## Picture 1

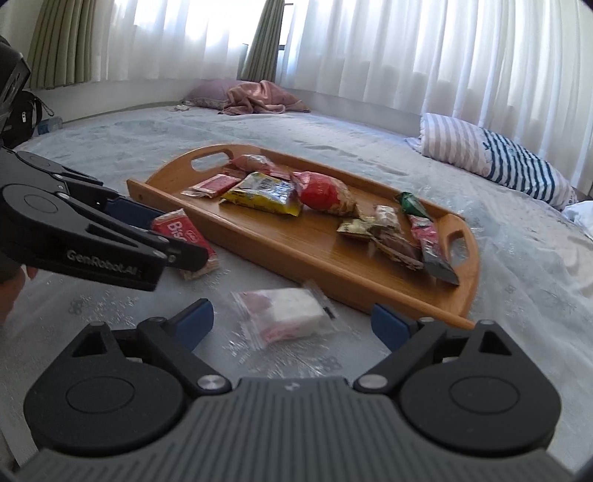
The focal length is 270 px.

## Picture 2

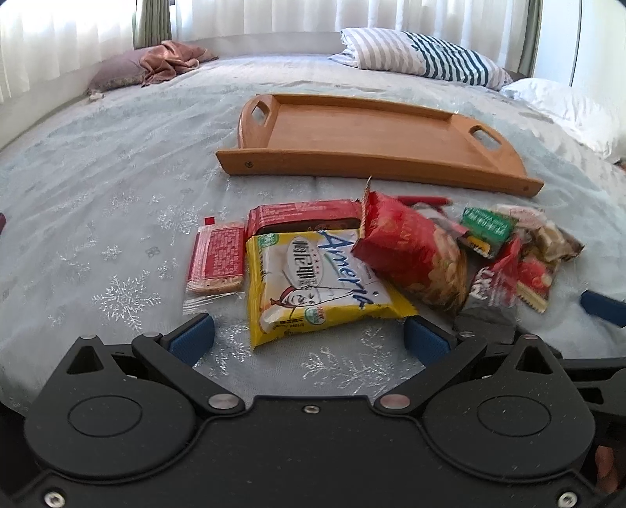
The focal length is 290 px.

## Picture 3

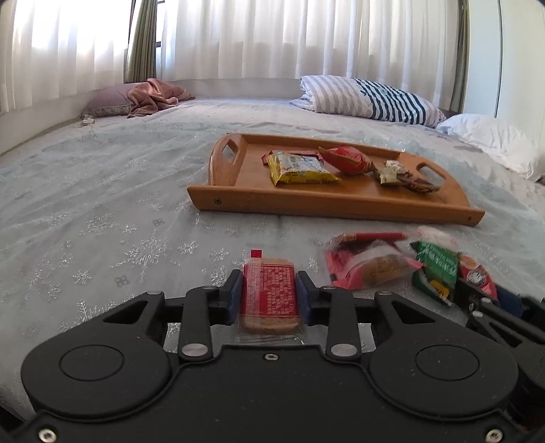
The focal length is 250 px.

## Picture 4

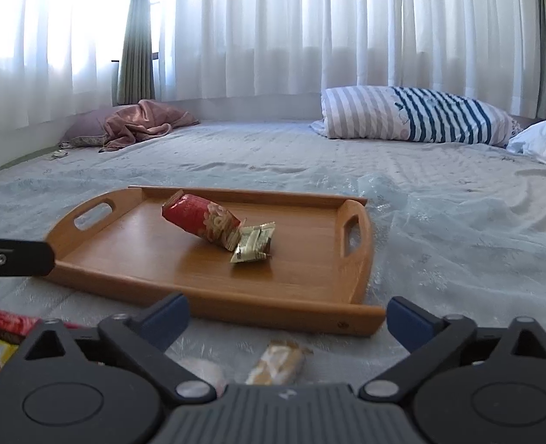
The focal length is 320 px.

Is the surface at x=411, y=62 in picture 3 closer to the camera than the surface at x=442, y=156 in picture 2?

no

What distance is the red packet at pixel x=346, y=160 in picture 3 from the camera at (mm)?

334

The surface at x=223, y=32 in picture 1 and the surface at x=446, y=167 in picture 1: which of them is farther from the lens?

surface at x=223, y=32 in picture 1

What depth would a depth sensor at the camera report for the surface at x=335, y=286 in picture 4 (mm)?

268

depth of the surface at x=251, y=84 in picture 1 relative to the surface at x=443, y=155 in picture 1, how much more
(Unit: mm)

322

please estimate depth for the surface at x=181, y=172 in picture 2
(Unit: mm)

273

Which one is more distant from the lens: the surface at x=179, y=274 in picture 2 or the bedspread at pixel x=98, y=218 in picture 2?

bedspread at pixel x=98, y=218 in picture 2

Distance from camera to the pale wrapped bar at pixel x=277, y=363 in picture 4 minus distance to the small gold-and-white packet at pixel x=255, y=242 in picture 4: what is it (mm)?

-142

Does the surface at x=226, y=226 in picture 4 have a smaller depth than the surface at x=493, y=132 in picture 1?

yes

